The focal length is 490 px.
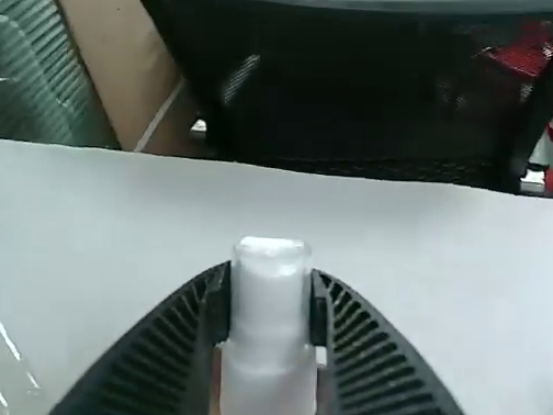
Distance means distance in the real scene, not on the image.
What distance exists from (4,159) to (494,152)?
0.62m

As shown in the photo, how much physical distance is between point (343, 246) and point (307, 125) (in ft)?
0.81

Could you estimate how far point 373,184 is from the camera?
549 mm

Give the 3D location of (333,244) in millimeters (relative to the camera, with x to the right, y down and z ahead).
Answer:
(56, 37, 489)

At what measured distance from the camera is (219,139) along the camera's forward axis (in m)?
0.76

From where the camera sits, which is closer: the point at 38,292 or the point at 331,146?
the point at 38,292

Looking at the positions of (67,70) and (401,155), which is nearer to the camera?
(401,155)

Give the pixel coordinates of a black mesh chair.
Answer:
(365,75)

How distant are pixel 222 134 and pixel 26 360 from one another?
17.02 inches

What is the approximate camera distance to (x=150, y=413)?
0.08m

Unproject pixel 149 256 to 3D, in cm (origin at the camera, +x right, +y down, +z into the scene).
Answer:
(-12.5, 4.8, 49.1)

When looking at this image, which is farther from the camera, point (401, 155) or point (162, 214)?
point (401, 155)

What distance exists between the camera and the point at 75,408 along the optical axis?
8.2 cm

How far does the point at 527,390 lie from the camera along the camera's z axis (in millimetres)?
364

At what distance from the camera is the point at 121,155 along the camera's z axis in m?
0.61

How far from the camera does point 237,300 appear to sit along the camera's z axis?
13.3 cm

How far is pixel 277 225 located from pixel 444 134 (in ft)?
0.91

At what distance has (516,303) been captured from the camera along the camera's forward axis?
42.3 cm
